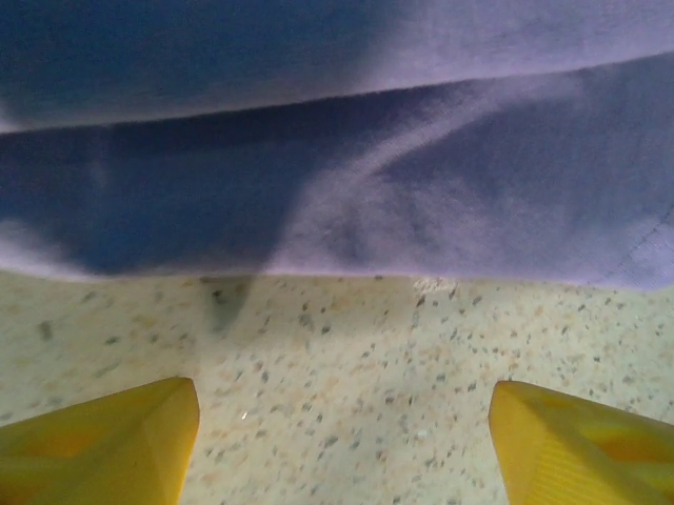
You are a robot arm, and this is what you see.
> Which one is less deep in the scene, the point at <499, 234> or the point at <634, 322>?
The point at <499, 234>
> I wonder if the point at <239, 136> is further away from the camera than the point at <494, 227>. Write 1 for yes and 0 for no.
0
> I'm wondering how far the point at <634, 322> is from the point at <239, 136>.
13.6 centimetres
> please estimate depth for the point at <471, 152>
9.4 centimetres
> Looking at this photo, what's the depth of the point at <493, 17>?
8.0 centimetres
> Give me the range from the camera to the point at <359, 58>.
7.8 centimetres
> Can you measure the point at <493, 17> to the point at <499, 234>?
4.9 centimetres
